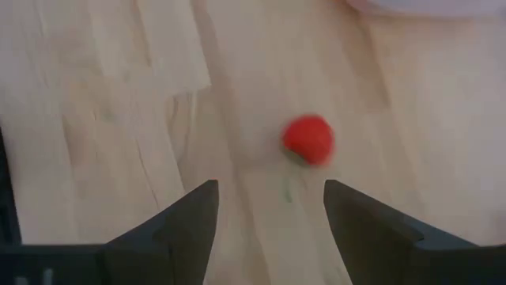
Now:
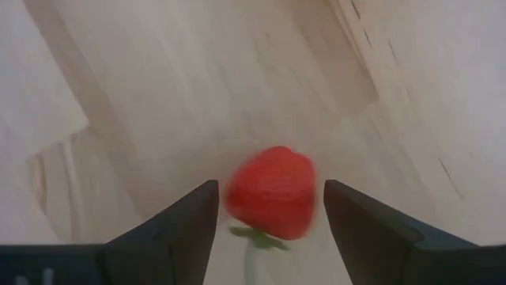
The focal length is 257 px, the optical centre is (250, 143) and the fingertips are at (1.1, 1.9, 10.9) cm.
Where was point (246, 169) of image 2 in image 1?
[297, 124]
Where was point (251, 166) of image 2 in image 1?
[301, 123]
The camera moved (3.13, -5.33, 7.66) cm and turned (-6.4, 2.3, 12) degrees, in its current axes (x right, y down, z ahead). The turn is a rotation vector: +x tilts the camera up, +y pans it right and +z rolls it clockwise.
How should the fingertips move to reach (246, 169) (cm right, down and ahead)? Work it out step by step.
Match in image 1: (297, 124)
Lens distortion: small
Corrected for the turn = (297, 124) rotated by (6.4, -2.3, -12) degrees = (279, 87)
Parallax in y = 87 - 169 = -82 px
Pixels from centre = 87 - 143 = -56 px
Depth = (focal length * move down - pixels from centre * move ahead) / parallax = (257 * (-5.33) - (-56) * 7.66) / (-82) = (-1369.81 - (-428.96)) / (-82) = -940.85 / (-82) = 11.5 cm
Right of the camera = (x - centre x) * depth / focal length = (246 - 250) * 11.5 / 257 = -0.2 cm
Down from the camera = (y - centre y) * depth / focal length = (169 - 143) * 11.5 / 257 = 1.2 cm
From the fingertips = (right, down, depth) - fingertips = (-0.2, 1.2, 11.5) - (1.1, 1.9, 10.9) = (-1.3, -0.7, 0.6) cm
Is that point where the fingertips would close? maybe
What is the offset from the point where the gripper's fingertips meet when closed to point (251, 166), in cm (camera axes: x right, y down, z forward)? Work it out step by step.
Match in image 1: (301, 123)
Lens distortion: small
Corrected for the turn = (301, 123) rotated by (6.4, -2.3, -12) degrees = (283, 85)
Parallax in y = 85 - 166 = -81 px
Pixels from centre = 85 - 143 = -58 px
Depth = (focal length * move down - pixels from centre * move ahead) / parallax = (257 * (-5.33) - (-58) * 7.66) / (-81) = (-1369.81 - (-444.28)) / (-81) = -925.53 / (-81) = 11.4 cm
Right of the camera = (x - centre x) * depth / focal length = (251 - 250) * 11.4 / 257 = 0.0 cm
Down from the camera = (y - centre y) * depth / focal length = (166 - 143) * 11.4 / 257 = 1.0 cm
From the fingertips = (right, down, depth) - fingertips = (0.0, 1.0, 11.4) - (1.1, 1.9, 10.9) = (-1.1, -0.9, 0.5) cm
Is that point where the fingertips would close? maybe
